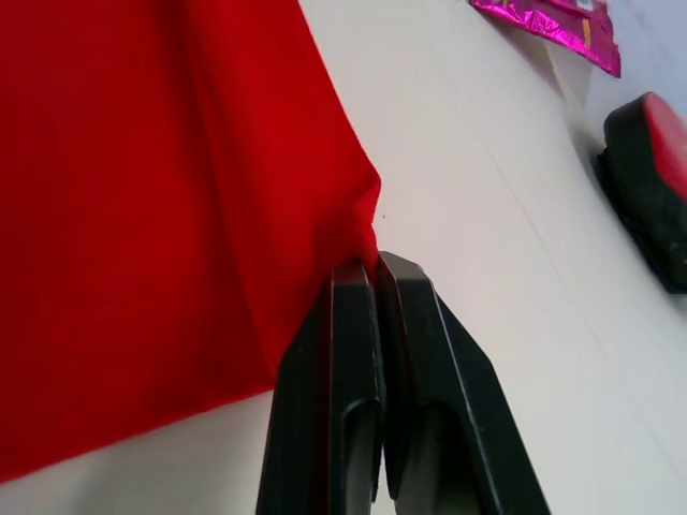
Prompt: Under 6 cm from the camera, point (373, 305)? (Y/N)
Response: N

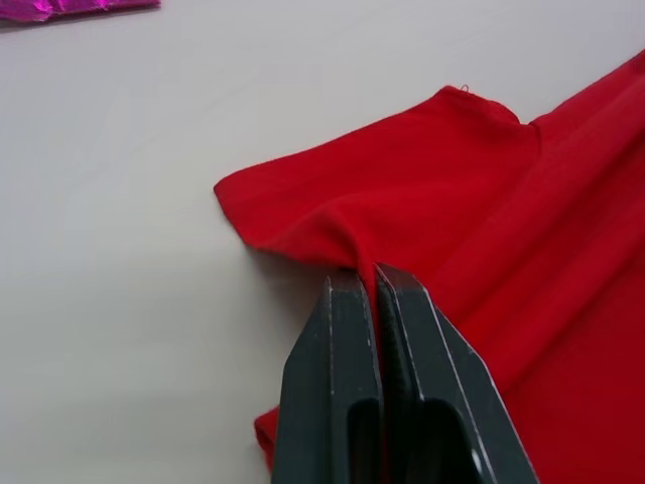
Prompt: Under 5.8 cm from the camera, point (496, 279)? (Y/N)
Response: N

